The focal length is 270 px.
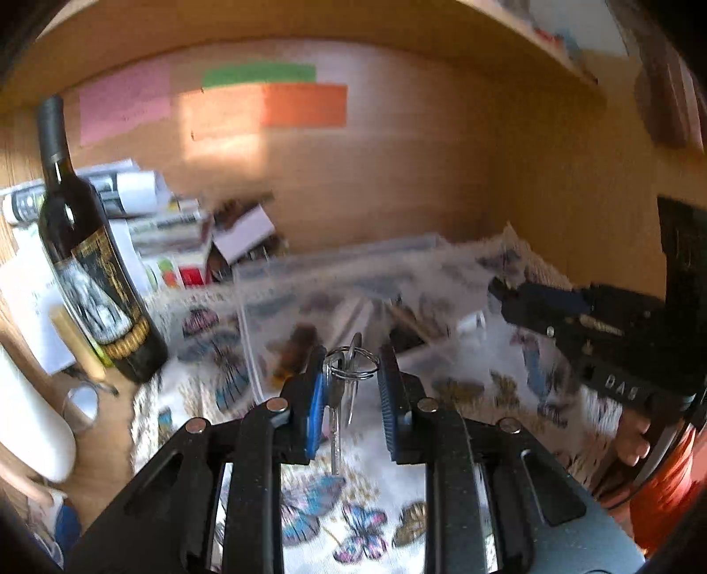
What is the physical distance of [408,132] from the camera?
36.7 centimetres

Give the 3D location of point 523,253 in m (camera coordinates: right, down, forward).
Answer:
(0.311, -0.058, 0.425)

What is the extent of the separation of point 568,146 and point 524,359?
1.106 ft

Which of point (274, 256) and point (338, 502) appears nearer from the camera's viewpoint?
point (338, 502)

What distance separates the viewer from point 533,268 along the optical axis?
411mm

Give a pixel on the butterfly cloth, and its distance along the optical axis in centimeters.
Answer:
[309, 508], 14.6 centimeters

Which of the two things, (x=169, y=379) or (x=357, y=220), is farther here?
(x=357, y=220)

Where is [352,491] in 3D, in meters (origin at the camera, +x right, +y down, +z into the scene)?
(-0.001, 0.154, 0.161)

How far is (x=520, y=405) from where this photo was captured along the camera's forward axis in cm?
22.0

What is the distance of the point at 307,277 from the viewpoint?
0.35 meters

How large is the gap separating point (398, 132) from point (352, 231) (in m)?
0.18

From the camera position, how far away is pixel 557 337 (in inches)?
4.74

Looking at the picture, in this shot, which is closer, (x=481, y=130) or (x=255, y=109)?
(x=255, y=109)

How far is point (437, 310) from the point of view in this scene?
334 mm

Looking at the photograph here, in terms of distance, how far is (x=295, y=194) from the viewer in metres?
0.37

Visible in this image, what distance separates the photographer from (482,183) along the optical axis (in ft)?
1.55

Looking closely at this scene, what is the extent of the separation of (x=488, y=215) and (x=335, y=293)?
37.0cm

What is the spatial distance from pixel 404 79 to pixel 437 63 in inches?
2.75
